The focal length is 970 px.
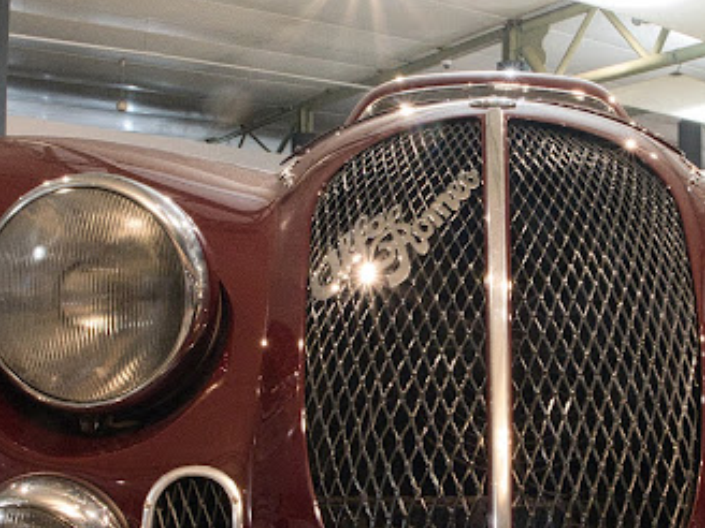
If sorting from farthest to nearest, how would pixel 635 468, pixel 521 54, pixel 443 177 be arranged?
1. pixel 521 54
2. pixel 443 177
3. pixel 635 468

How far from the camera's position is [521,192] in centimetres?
125

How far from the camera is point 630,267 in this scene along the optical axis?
1.18 meters

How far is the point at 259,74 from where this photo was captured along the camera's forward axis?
11.1 metres

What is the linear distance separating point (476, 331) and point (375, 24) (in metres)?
8.66

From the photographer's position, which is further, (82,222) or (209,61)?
(209,61)

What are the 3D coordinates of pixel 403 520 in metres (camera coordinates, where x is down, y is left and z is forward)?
(0.27, -0.05, 1.02)

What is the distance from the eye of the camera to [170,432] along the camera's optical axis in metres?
1.10

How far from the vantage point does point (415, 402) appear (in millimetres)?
1076

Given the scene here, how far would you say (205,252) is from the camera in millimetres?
1156

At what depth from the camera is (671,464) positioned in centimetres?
103

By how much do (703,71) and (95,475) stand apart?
10960mm

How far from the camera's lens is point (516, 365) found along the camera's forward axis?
1080mm

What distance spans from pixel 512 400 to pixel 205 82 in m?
11.1

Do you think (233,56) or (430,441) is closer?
(430,441)

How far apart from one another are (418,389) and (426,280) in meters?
0.15

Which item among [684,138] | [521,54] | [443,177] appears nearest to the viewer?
[443,177]

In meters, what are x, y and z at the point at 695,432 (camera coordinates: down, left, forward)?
(0.19, -0.38, 1.05)

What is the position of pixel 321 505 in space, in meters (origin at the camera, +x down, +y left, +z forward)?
(0.26, 0.03, 1.05)

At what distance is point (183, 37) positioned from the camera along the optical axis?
10045 millimetres

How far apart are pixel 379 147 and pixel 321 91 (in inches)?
432

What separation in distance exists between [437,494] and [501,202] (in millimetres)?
380

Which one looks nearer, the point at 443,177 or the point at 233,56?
the point at 443,177
